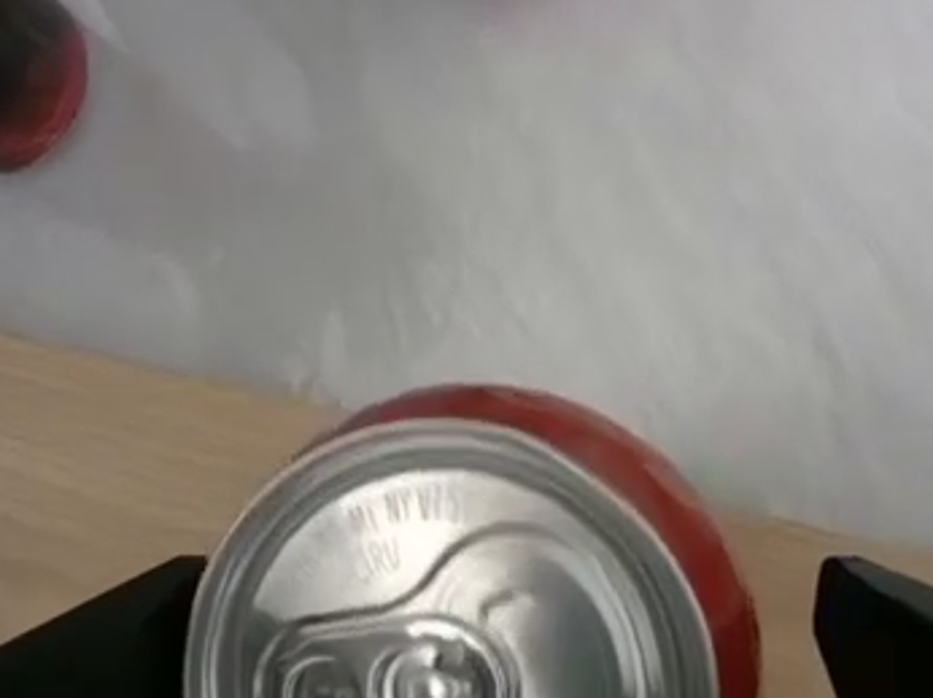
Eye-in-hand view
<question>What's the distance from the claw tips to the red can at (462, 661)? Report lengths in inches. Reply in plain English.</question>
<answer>The red can at (462, 661) lies roughly 1.2 inches from the fingertips.</answer>
